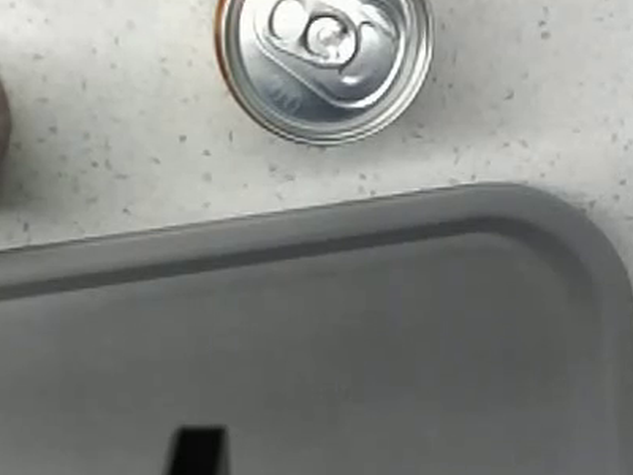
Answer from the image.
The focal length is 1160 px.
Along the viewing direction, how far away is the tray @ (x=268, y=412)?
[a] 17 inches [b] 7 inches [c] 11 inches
a
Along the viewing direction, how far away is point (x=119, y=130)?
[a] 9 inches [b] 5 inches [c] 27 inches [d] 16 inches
d
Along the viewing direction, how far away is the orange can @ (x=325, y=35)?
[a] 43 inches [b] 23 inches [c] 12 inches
c
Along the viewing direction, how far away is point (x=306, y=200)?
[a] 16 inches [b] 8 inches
a
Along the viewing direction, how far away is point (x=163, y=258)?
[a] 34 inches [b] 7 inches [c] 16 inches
c
